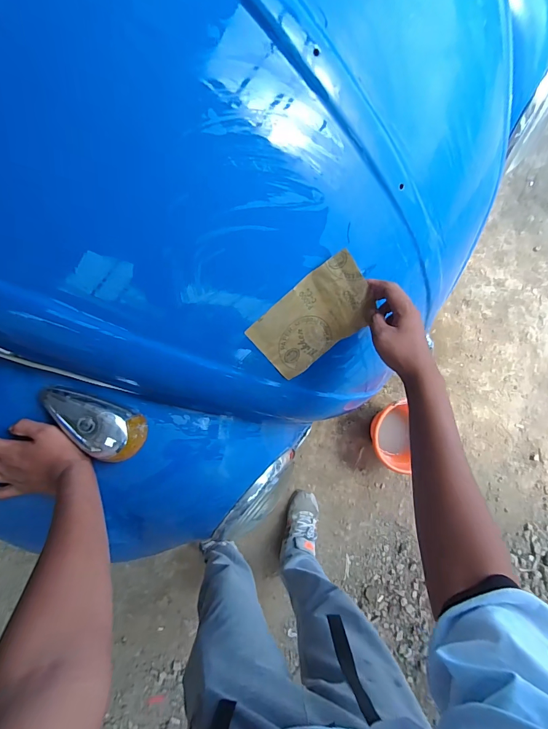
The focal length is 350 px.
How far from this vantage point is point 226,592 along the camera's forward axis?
27.38 inches

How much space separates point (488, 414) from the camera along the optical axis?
1.310 meters

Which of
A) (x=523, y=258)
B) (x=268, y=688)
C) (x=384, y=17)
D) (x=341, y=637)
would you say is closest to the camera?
(x=384, y=17)

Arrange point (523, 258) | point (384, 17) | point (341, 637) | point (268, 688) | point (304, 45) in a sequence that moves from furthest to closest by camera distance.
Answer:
1. point (523, 258)
2. point (341, 637)
3. point (268, 688)
4. point (384, 17)
5. point (304, 45)

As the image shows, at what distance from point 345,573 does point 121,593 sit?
748 millimetres

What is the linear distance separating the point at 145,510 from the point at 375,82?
66.5 centimetres

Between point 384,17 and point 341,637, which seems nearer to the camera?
point 384,17

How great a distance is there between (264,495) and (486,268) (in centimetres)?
127.0

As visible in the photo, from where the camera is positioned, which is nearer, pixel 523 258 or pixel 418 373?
pixel 418 373

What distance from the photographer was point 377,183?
1.538 feet

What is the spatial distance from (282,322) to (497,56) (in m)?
0.553

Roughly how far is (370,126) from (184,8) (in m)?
0.234

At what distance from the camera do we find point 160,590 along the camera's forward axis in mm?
1119

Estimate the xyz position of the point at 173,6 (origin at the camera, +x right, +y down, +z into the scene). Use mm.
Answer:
(-100, -356, 358)

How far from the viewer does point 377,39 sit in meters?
0.441

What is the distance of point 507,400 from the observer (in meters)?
1.323

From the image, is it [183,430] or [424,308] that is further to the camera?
[424,308]

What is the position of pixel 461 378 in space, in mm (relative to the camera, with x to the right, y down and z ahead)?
(705, 54, 1311)

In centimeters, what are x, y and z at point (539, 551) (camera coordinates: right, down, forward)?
(98.0, 69.2, 127.3)

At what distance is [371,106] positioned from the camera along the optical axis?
441 mm

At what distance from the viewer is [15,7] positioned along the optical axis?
33.7 cm

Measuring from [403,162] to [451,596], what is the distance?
519 mm

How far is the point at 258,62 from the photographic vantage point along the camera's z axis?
0.384m
